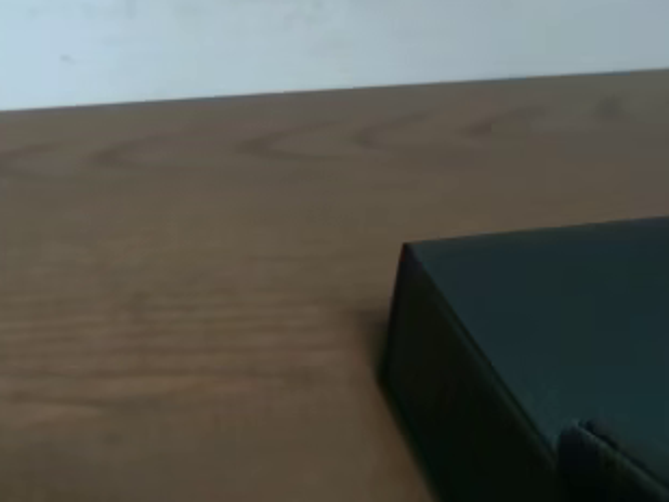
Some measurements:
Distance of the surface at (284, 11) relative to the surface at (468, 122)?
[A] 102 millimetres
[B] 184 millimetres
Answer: [B] 184 millimetres
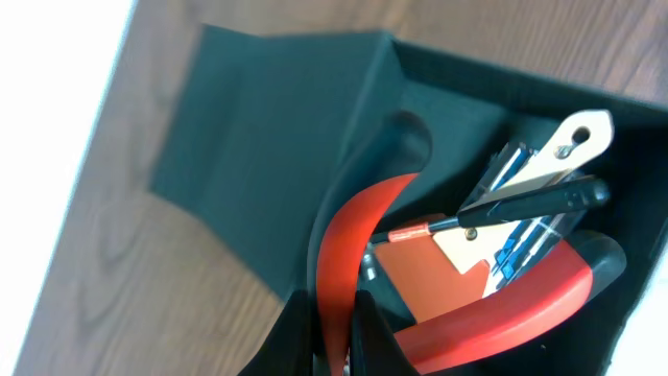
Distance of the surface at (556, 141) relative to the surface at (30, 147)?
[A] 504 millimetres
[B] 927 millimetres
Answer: [A] 504 millimetres
